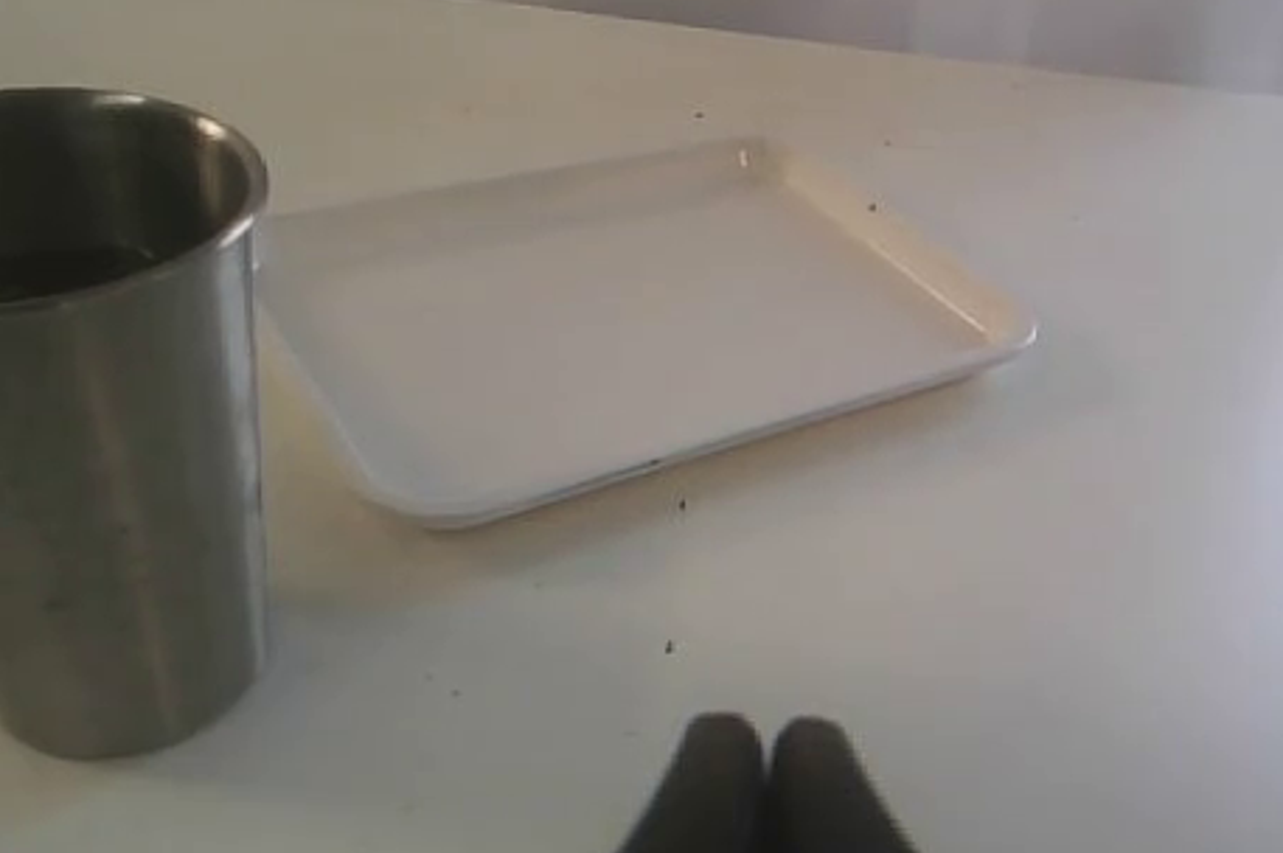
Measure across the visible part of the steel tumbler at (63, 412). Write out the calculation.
Real size ≈ 14.2 cm
Edge pixels: (63, 88), (63, 756)
Size in pixels = 756 - 88 = 668 px
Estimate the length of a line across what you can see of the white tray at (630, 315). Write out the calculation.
Real size ≈ 23.3 cm
Edge pixels: (308, 382), (957, 265)
Size in pixels = sqrt((957 - 308)^2 + (382 - 265)^2) = 659 px
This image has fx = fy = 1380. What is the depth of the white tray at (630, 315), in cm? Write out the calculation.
Depth = focal length * real size / size in pixels = 1380 * 23.3 / 659 = 48.8 cm
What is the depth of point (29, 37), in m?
0.62
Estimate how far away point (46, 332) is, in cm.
23.0
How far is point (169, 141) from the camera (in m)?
0.29
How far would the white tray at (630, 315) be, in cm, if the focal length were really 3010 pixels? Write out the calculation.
Depth = focal length * real size / size in pixels = 3010 * 23.3 / 659 = 106.4 cm
